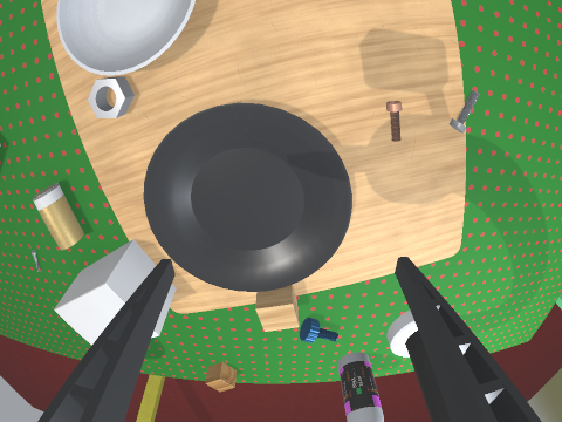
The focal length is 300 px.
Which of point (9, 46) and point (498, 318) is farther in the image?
point (498, 318)

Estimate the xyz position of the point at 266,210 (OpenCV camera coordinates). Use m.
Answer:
(-0.013, -0.001, 0.256)

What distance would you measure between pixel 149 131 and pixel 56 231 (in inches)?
5.55

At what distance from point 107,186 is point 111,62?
11.7 centimetres

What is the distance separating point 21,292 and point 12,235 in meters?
0.121

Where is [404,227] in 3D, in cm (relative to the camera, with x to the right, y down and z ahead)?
(12.0, 1.7, 27.1)

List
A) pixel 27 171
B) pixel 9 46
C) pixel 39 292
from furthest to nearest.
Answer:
pixel 39 292, pixel 27 171, pixel 9 46

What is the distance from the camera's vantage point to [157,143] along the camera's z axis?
0.229 m

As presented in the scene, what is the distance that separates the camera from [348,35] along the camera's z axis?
7.50 inches

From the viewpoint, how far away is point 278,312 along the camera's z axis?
27.2 centimetres

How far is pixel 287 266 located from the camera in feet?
0.896

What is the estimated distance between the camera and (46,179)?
242 mm

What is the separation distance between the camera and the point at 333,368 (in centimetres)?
38.7

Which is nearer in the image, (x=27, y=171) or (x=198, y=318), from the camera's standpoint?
(x=27, y=171)

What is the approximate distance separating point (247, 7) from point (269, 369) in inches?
16.91

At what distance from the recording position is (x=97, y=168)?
0.780 ft

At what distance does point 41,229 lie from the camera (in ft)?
0.888
